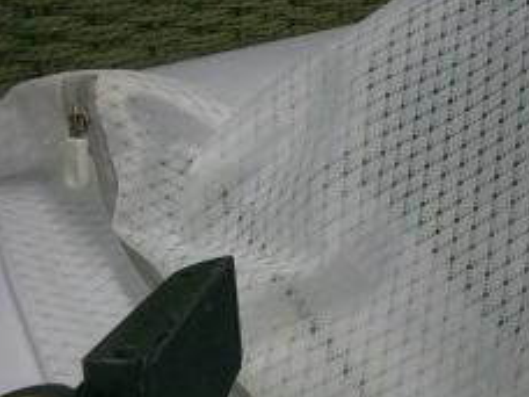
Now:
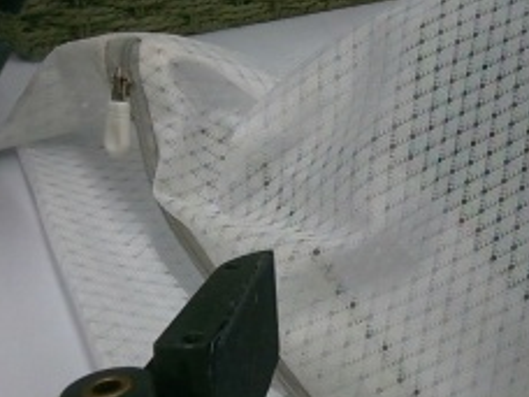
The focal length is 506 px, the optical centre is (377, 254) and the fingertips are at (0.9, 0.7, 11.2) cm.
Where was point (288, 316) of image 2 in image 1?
[249, 344]
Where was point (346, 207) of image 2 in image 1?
[303, 234]
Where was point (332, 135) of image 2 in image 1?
[289, 163]
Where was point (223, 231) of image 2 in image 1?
[181, 262]
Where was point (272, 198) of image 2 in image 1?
[232, 227]
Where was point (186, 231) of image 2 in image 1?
[146, 262]
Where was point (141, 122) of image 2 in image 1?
[99, 157]
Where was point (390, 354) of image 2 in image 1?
[352, 377]
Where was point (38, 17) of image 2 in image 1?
[1, 54]
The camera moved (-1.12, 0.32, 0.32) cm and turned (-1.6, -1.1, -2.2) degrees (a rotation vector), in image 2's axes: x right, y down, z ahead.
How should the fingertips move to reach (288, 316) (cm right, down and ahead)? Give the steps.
In image 1: (249, 344)
Lens distortion: small
Corrected for the turn = (249, 344) rotated by (1.6, 1.1, 2.2) degrees = (257, 324)
Disparity in x = 257 - 288 = -31 px
Pixels from centre = 257 - 377 = -120 px
Depth = (focal length × move right - pixels from centre × move ahead) / disparity = (506 × (-1.12) - (-120) × 0.32) / (-31) = (-566.72 - (-38.4)) / (-31) = -528.32 / (-31) = 17.0 cm
Right of the camera = (x - centre x) × depth / focal length = (288 - 377) × 17.0 / 506 = -3.0 cm
Down from the camera = (y - centre y) × depth / focal length = (316 - 254) × 17.0 / 506 = 2.1 cm
From the fingertips = (right, down, depth) - fingertips = (-3.0, 2.1, 17.0) - (0.9, 0.7, 11.2) = (-3.9, 1.4, 5.8) cm
Between the fingers? no
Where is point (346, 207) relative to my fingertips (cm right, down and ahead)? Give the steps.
In image 1: (303, 234)
Lens distortion: small
Corrected for the turn = (303, 234) rotated by (1.6, 1.1, 2.2) degrees = (314, 217)
Disparity in x = 314 - 346 = -32 px
Pixels from centre = 314 - 377 = -63 px
Depth = (focal length × move right - pixels from centre × move ahead) / disparity = (506 × (-1.12) - (-63) × 0.32) / (-32) = (-566.72 - (-20.16)) / (-32) = -546.56 / (-32) = 17.1 cm
Right of the camera = (x - centre x) × depth / focal length = (346 - 377) × 17.1 / 506 = -1.0 cm
Down from the camera = (y - centre y) × depth / focal length = (207 - 254) × 17.1 / 506 = -1.6 cm
From the fingertips = (right, down, depth) - fingertips = (-1.0, -1.6, 17.1) - (0.9, 0.7, 11.2) = (-1.9, -2.3, 5.9) cm
Between the fingers? no
